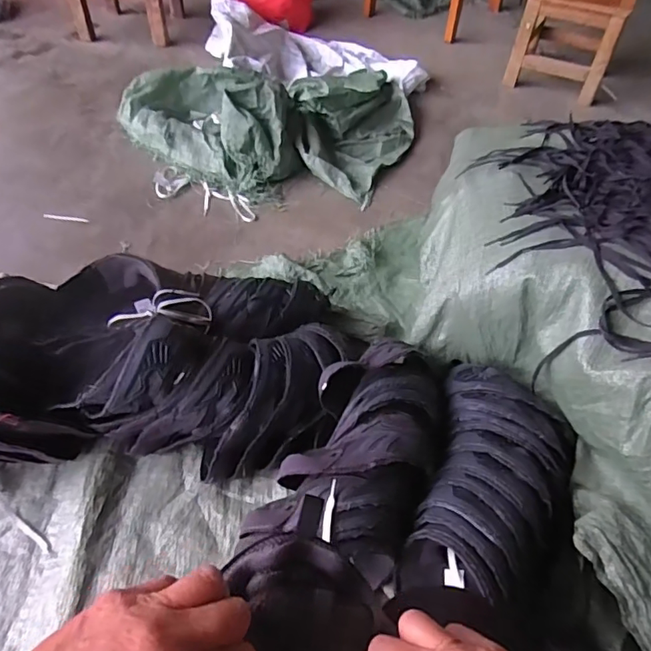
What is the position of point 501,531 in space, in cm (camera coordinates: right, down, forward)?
(21.3, 24.9, 64.0)

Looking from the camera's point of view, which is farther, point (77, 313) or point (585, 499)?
point (77, 313)

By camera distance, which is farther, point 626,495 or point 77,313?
point 77,313

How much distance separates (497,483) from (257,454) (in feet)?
1.123

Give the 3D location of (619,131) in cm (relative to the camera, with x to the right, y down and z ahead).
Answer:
(48.0, -31.6, 86.2)

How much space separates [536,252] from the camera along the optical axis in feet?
2.518

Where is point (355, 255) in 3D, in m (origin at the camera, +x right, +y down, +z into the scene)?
(0.066, -0.154, 1.155)

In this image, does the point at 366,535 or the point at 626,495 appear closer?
the point at 366,535

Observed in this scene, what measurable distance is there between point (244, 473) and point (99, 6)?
6.909 feet

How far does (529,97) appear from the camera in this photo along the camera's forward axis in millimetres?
1779

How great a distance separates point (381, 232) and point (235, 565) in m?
0.985

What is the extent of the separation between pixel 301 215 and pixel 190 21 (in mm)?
1371

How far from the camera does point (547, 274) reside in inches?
29.66

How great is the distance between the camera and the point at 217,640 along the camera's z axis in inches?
10.22

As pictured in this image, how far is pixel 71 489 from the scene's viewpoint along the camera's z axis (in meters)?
0.806

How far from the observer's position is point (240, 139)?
1298 mm

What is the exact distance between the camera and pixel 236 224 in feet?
4.109

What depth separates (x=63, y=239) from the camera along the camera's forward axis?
47.91 inches

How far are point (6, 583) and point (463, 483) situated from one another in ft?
2.122

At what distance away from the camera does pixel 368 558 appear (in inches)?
27.77

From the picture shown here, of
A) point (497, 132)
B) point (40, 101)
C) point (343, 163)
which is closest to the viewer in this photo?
point (497, 132)

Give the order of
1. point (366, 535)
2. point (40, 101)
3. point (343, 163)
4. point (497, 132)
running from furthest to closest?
1. point (40, 101)
2. point (343, 163)
3. point (497, 132)
4. point (366, 535)

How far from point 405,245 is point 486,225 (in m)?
0.376
